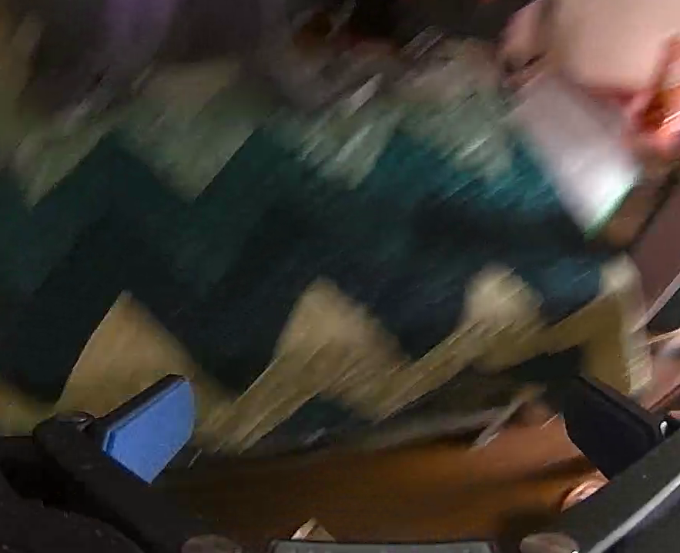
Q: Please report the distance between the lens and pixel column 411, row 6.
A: about 62 centimetres
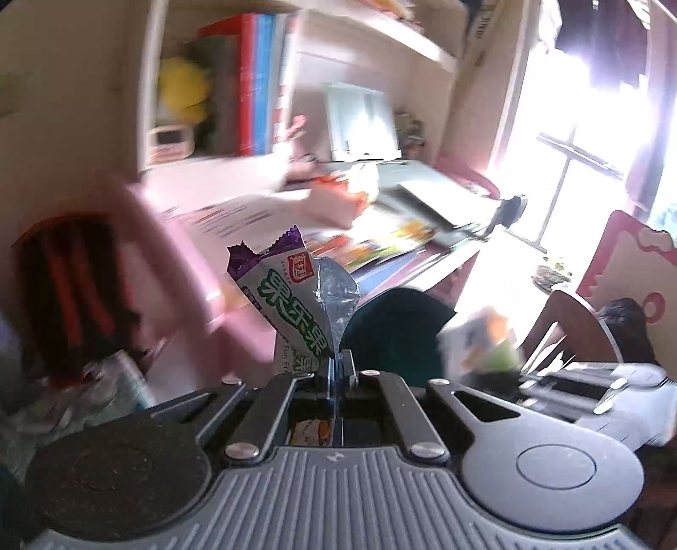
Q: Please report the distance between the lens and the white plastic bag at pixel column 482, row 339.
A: about 21 centimetres
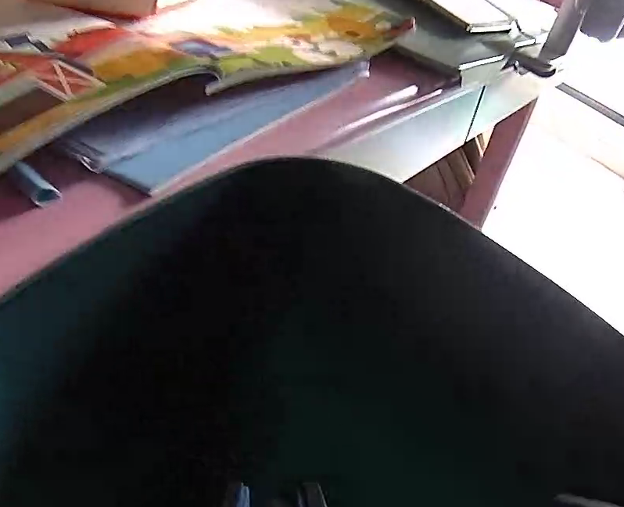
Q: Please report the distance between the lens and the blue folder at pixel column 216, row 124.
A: about 26 centimetres
